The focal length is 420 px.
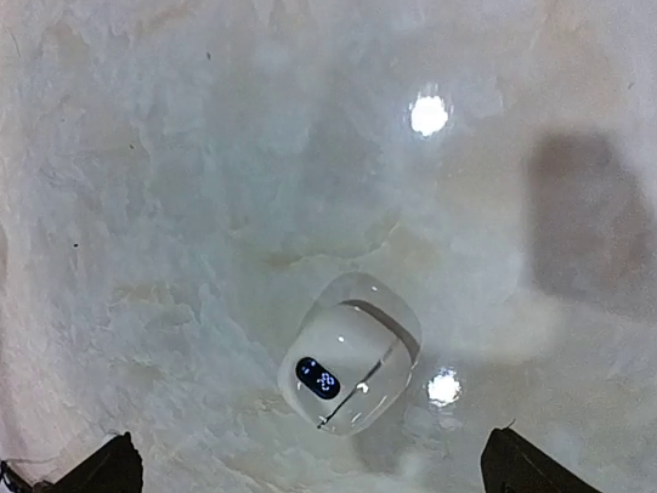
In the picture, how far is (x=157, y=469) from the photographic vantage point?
254 mm

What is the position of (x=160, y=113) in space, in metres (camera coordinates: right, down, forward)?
(-0.081, -0.065, 0.183)

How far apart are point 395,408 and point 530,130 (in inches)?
4.78

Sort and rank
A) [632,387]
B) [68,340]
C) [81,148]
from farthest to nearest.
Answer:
[68,340] > [81,148] > [632,387]

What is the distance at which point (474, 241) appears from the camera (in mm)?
140

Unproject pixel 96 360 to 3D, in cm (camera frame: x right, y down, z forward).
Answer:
(-16.2, 8.0, 25.2)

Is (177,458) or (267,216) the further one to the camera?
(177,458)

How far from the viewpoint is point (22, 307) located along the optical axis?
292 mm

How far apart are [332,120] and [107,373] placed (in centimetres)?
22.7

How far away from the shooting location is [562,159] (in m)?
0.122

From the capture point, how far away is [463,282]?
0.473 ft

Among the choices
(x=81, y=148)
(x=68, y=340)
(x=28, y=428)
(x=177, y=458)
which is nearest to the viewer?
(x=81, y=148)

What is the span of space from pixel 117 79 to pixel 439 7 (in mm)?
166

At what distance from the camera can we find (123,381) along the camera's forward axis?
0.243 meters

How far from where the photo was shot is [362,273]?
0.522 ft

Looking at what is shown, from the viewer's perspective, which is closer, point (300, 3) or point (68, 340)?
point (300, 3)

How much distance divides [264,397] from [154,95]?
0.159 meters

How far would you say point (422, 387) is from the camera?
15.9cm

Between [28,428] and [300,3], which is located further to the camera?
[28,428]

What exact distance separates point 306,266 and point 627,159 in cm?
12.8

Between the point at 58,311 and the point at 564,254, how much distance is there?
12.45 inches

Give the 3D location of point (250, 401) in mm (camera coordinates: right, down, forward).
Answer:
(-39, 79, 198)

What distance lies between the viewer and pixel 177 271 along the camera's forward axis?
0.198 meters
